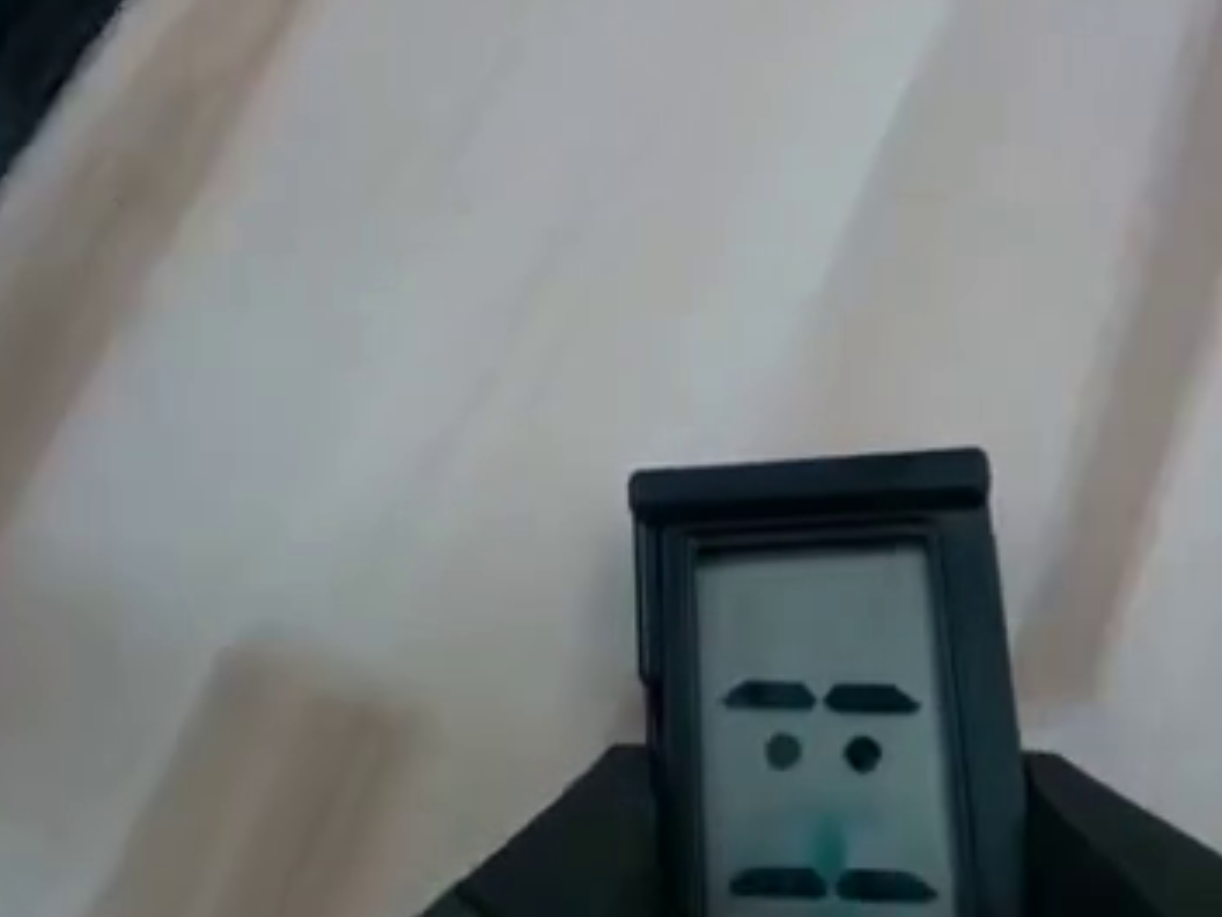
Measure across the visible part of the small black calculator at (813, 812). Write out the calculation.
Physical span ≈ 3.0 cm
Edges: (659, 820), (1027, 803)
Span in pixels = √((1027 − 659)² + (820 − 803)²) = 368 px
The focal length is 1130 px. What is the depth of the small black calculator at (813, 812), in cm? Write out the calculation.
Distance = focal length × physical span / span in pixels = 1130 × 3.0 / 368 = 9.2 cm
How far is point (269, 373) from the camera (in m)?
0.127
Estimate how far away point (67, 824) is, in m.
0.114
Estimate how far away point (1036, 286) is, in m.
0.127
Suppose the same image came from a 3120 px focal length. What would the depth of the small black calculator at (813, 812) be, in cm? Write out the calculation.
Distance = focal length × physical span / span in pixels = 3120 × 3.0 / 368 = 25.4 cm
